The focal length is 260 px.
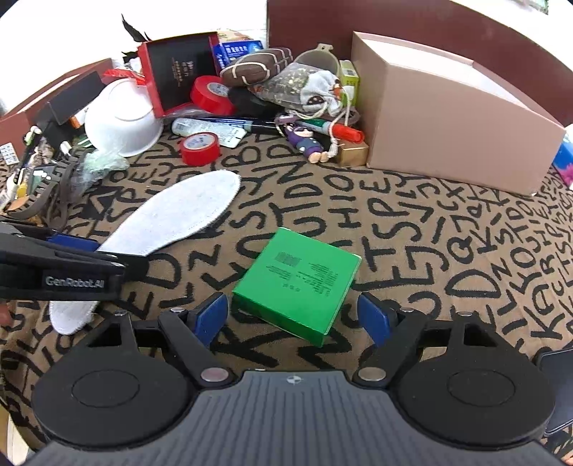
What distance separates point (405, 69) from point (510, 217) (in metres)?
0.202

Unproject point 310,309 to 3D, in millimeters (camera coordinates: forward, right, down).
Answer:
(128, 8, 38)

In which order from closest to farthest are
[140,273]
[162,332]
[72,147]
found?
[162,332], [140,273], [72,147]

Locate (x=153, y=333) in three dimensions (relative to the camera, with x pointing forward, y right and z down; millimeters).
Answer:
(79, -49, 35)

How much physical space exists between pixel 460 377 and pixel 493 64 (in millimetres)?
628

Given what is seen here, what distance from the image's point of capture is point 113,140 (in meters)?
0.253

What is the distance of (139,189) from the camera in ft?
0.806

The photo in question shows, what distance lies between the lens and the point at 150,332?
0.078 metres

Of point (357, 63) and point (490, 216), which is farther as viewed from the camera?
point (357, 63)

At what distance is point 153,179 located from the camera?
0.257 m

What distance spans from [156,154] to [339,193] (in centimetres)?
22.4

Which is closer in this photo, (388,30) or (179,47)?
(179,47)

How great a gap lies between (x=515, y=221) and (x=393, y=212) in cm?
16.3

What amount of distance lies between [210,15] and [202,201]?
431 mm

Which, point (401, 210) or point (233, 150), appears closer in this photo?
point (401, 210)

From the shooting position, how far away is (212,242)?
0.203 metres

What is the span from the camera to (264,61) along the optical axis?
0.842 ft

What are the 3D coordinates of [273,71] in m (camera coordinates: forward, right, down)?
(0.269, -0.025, -0.185)

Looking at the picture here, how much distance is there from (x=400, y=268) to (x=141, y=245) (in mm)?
202

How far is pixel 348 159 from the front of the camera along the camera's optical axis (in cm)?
27.1

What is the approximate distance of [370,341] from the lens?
0.489 ft

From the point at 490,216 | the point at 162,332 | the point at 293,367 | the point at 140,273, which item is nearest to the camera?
the point at 162,332

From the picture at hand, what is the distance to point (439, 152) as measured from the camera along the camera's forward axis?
0.246 meters
